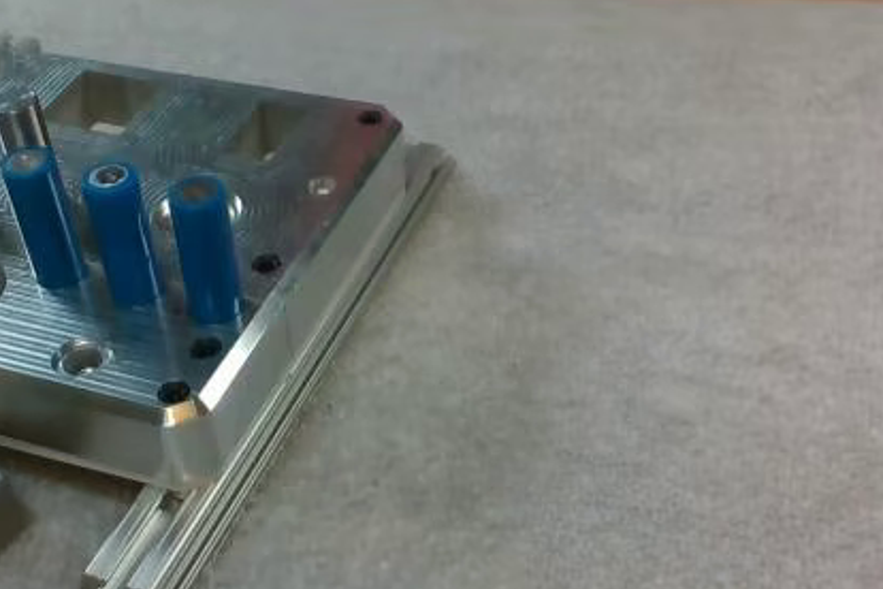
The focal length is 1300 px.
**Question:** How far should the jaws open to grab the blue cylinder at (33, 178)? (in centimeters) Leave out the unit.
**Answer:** 1.7

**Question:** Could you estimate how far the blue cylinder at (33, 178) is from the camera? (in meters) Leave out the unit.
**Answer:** 0.414

